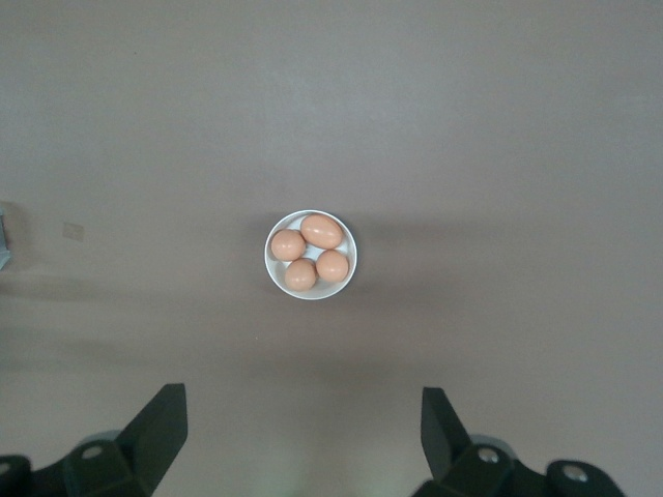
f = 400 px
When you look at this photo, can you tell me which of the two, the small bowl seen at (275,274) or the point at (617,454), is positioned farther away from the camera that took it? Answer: The more distant is the point at (617,454).
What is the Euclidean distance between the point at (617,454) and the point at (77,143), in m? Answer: approx 0.919 metres
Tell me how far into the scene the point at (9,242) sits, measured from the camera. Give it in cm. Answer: 57.3 centimetres or so.
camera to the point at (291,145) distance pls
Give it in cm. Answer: Somewhere near 53.0 centimetres.
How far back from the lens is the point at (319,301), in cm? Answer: It's 57.9 centimetres away.
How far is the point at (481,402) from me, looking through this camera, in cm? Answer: I'd estimate 60.7 centimetres.
